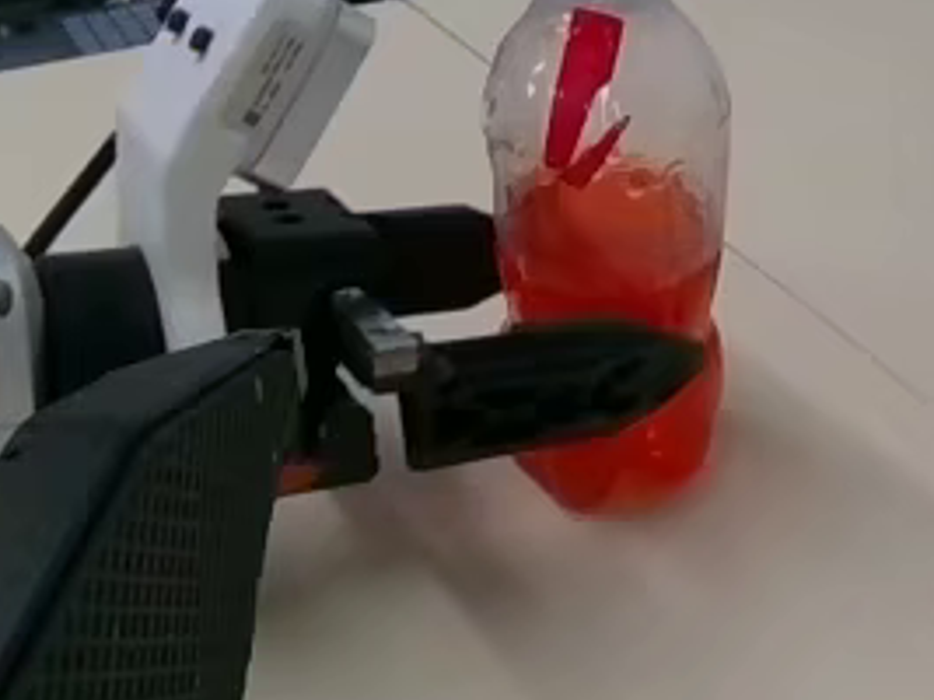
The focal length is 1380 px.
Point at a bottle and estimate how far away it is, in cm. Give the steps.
Location: (603, 92)
Opposite edges: (494, 190), (725, 190)
Size in the image = 725 - 494 = 231 px
Actual size ≈ 5.3 cm
Depth = focal length * actual size / size in the image = 1380 * 5.3 / 231 = 31.7 cm
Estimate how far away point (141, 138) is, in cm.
25.9
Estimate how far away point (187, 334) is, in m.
0.260
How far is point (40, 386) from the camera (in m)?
0.256
